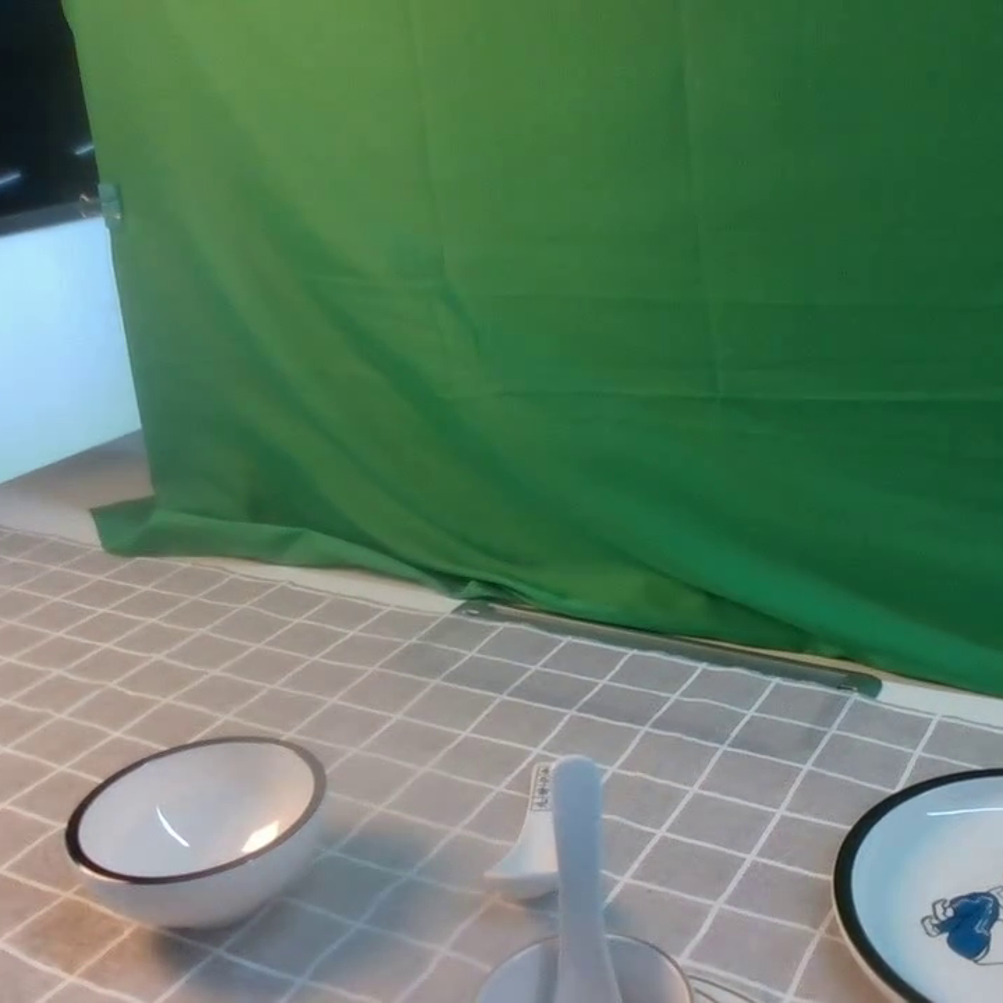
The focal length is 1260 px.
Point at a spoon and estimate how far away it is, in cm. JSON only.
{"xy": [584, 952], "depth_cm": 42.3}
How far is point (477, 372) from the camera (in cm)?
82.6
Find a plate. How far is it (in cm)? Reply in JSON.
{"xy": [931, 851], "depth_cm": 58.9}
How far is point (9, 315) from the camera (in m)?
1.822
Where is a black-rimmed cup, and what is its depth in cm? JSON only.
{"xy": [194, 830], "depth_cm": 60.1}
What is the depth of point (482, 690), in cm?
76.1
